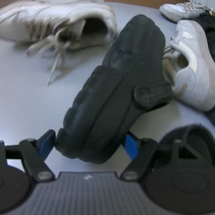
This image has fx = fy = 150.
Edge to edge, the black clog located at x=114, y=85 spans 2.6 inches.
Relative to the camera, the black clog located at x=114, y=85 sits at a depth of 5.3 inches.
